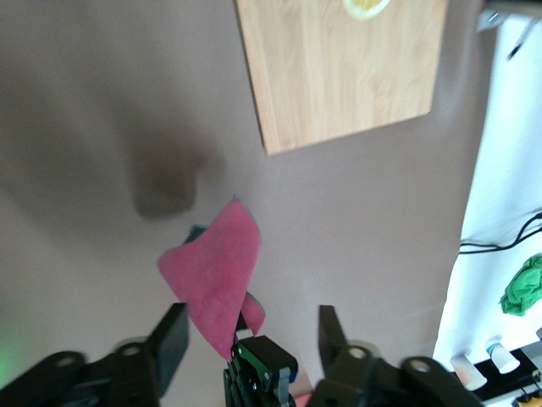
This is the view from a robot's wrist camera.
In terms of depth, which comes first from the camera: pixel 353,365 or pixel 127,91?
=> pixel 353,365
